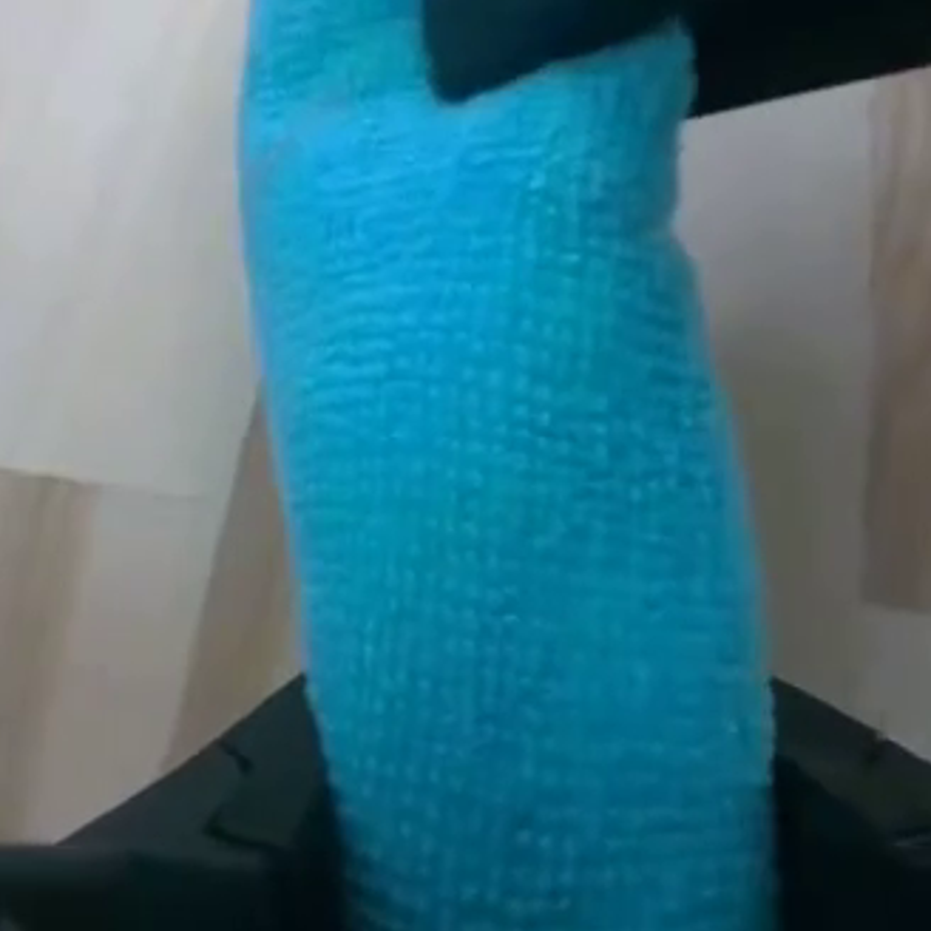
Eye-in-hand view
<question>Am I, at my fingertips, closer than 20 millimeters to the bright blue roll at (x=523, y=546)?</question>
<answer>No</answer>
